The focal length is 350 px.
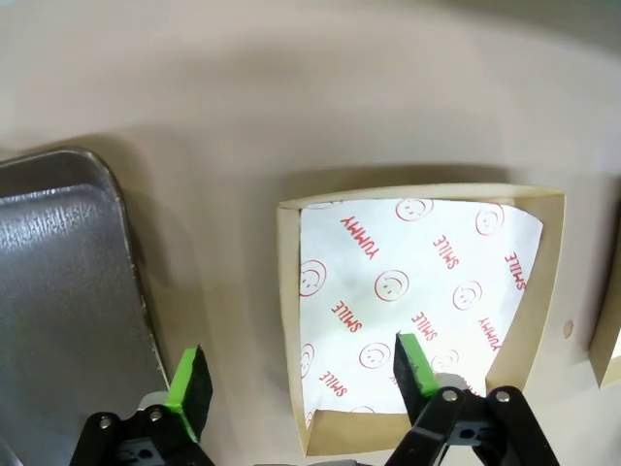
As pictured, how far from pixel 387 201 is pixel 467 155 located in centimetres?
4.8

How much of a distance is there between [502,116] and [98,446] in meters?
0.209

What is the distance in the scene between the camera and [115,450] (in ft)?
0.246

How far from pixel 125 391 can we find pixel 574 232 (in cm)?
29.7

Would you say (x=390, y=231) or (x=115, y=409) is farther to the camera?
(x=115, y=409)

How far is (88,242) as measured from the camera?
15.9cm

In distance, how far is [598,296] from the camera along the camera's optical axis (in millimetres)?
187

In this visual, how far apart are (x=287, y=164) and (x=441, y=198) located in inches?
2.89

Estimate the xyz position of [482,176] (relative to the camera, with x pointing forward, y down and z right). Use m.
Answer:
(0.160, -0.031, 0.087)

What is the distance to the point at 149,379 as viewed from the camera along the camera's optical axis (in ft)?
0.603

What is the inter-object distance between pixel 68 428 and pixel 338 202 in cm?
26.8

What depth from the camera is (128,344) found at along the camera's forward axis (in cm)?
17.7

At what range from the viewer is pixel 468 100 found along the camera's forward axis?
0.149 meters

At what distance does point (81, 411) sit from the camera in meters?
0.194

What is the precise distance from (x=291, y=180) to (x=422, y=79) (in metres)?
0.078

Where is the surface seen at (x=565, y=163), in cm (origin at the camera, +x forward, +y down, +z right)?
(15.9, -4.2, 14.5)

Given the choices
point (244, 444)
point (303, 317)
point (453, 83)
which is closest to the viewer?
point (453, 83)

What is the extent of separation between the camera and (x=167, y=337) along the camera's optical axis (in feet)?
0.592

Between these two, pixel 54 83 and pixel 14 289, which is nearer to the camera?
pixel 54 83

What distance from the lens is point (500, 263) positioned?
17.1 centimetres

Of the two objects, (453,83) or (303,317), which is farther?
(303,317)

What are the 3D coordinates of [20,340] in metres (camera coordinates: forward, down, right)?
(0.177, 0.072, -0.201)

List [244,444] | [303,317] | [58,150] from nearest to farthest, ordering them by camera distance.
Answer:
[58,150] < [303,317] < [244,444]
